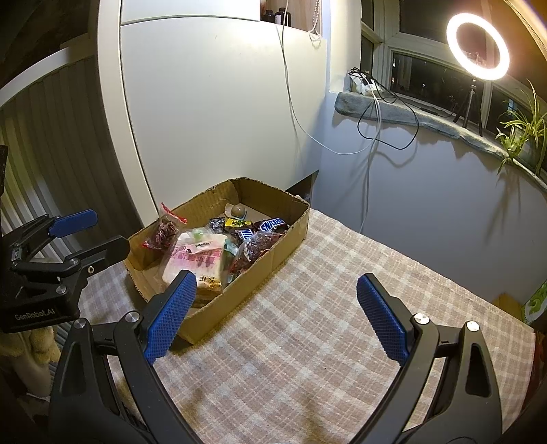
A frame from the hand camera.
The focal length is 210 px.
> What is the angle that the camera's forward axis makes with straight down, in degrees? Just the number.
49
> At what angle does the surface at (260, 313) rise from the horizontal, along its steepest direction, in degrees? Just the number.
0
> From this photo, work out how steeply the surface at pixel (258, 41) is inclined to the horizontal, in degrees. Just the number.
89
